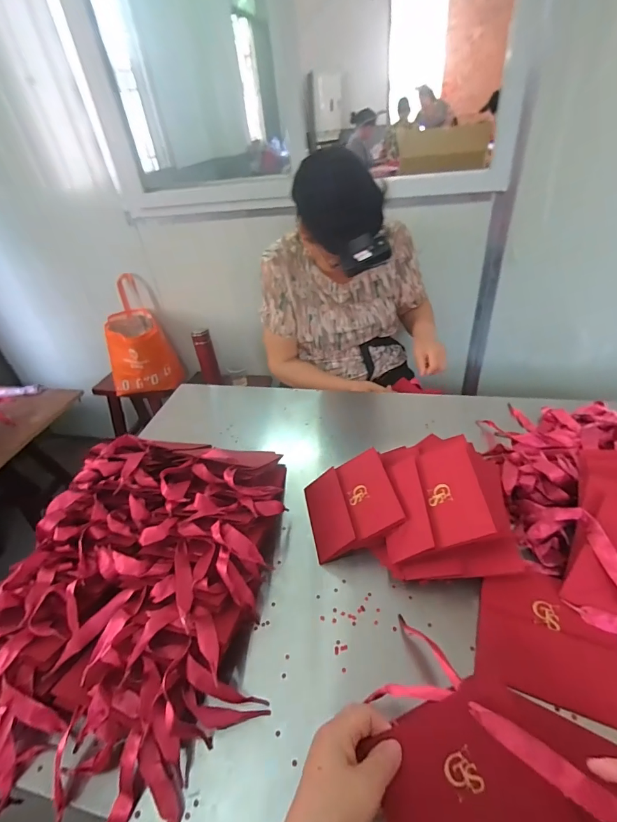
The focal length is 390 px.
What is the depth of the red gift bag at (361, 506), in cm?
58.1
